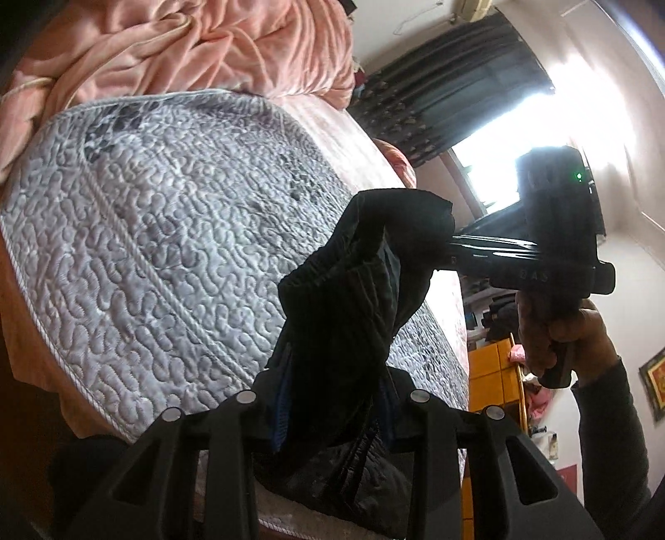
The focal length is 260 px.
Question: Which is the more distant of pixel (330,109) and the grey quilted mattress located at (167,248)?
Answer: Between the grey quilted mattress located at (167,248) and pixel (330,109), the one that lies farther from the camera is pixel (330,109).

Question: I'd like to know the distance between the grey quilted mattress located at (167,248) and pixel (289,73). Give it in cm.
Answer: As the crow flies, the grey quilted mattress located at (167,248) to pixel (289,73) is 56.7 centimeters.

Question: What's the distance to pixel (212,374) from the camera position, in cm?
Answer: Seen from the camera, pixel (212,374) lies at a depth of 25.4 centimeters.

